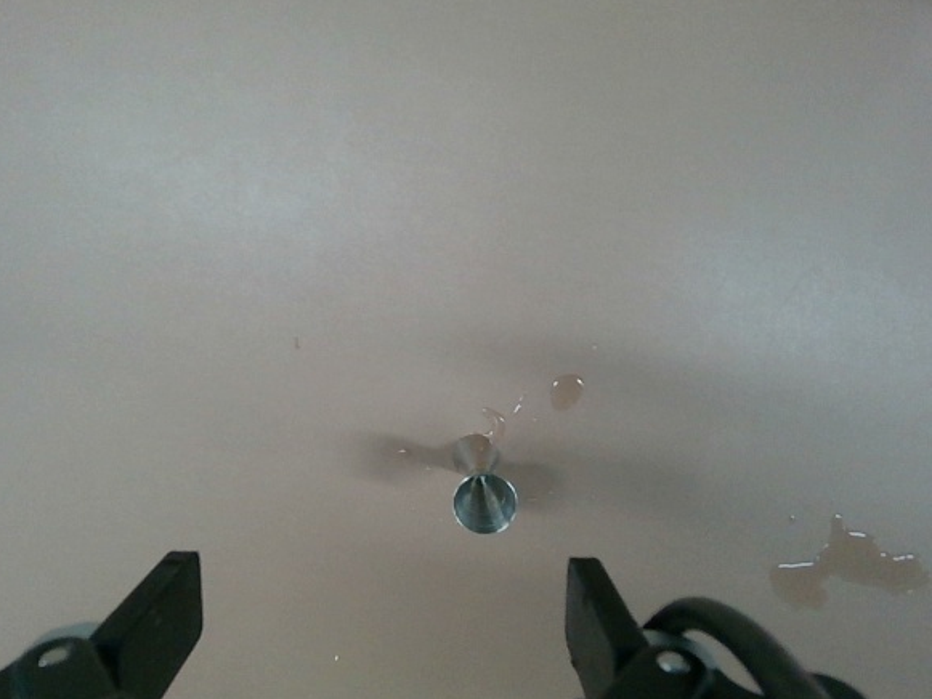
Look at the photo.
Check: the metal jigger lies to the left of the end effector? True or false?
False.
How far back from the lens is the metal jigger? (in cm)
Close to 47.6 cm.
